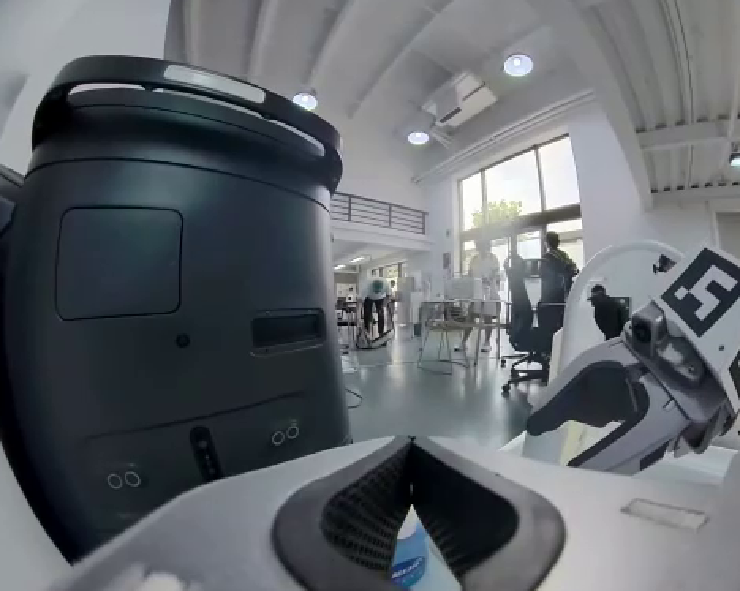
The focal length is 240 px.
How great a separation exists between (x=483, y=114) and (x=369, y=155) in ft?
9.50

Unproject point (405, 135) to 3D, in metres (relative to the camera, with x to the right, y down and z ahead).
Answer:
(0.806, -4.207, 5.659)

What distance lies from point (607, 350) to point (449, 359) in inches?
108.54

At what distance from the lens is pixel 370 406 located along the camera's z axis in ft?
5.47

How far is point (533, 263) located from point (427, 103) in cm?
495.7

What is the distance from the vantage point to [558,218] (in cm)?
384.0

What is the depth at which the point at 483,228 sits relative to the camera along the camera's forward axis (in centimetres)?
558.5

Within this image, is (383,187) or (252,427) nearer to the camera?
(252,427)

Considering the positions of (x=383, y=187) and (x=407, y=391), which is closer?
(x=407, y=391)

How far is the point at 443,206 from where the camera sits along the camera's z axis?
248.61 inches

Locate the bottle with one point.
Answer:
(407, 552)

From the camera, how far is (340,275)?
584.1 centimetres

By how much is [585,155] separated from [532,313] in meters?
3.67

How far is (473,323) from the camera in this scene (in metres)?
2.84

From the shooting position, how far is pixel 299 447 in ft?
1.13

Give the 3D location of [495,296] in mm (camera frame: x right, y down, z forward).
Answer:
(1553, -14, 2713)

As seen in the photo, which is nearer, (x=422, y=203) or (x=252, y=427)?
(x=252, y=427)

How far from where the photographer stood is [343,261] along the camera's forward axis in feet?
19.85
